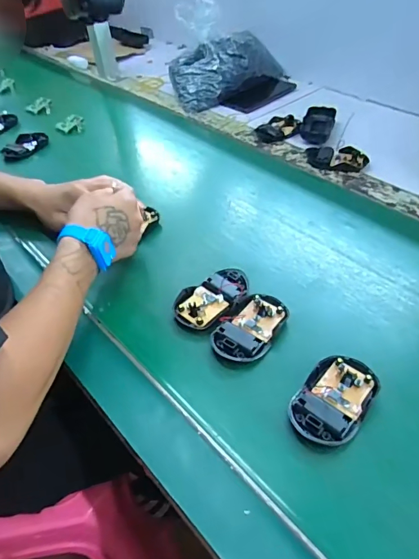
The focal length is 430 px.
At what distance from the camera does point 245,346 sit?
1.415 feet

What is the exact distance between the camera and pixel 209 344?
44.4 centimetres

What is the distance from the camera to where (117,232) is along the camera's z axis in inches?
19.69

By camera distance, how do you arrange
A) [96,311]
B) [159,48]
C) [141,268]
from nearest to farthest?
[96,311] < [141,268] < [159,48]

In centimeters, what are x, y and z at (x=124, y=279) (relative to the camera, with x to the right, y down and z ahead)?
(-10.7, 0.0, 53.7)

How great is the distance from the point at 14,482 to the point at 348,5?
1280 mm

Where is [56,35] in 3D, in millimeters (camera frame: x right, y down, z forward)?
(-457, -727, 1267)

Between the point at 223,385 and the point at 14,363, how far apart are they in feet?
0.642

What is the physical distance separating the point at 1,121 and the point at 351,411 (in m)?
0.883

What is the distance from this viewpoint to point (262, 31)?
129.0 centimetres

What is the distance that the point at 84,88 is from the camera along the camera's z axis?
1.032 meters

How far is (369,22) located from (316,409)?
107.5cm

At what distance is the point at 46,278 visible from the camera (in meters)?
0.413

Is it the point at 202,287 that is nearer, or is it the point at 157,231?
the point at 202,287

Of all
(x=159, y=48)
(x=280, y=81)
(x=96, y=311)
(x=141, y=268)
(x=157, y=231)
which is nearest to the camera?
(x=96, y=311)

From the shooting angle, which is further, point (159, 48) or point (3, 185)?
point (159, 48)

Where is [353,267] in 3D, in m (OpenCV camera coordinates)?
(0.177, -0.015, 0.522)

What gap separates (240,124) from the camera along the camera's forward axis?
0.815 m

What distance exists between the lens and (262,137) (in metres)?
0.769

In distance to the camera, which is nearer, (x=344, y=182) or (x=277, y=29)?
(x=344, y=182)

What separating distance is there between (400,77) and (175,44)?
62.8 centimetres

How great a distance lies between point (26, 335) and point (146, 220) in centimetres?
28.2

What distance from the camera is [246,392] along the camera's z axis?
0.427 metres
